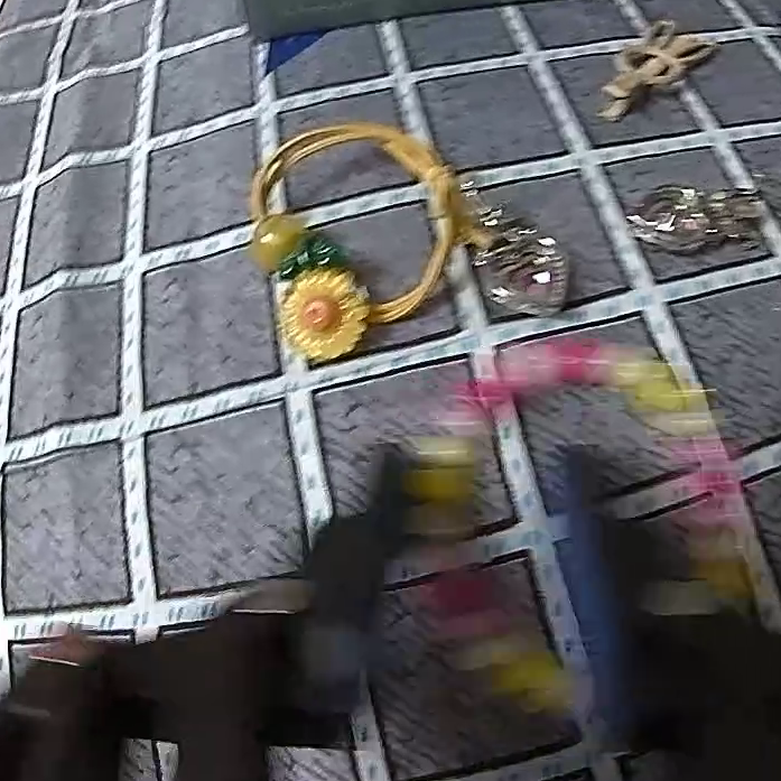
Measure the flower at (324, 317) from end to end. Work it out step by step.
Real size ≈ 1.9 cm
Opposite edges: (324, 270), (324, 361)
Size in pixels = 361 − 270 = 91 px
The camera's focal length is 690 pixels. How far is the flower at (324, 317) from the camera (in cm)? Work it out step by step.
Distance = focal length × real size / size in pixels = 690 × 1.9 / 91 = 14.4 cm
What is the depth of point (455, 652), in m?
0.112
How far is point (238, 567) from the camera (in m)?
0.120
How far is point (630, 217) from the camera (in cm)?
16.4
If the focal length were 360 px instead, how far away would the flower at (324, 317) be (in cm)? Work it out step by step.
Distance = focal length × real size / size in pixels = 360 × 1.9 / 91 = 7.5 cm
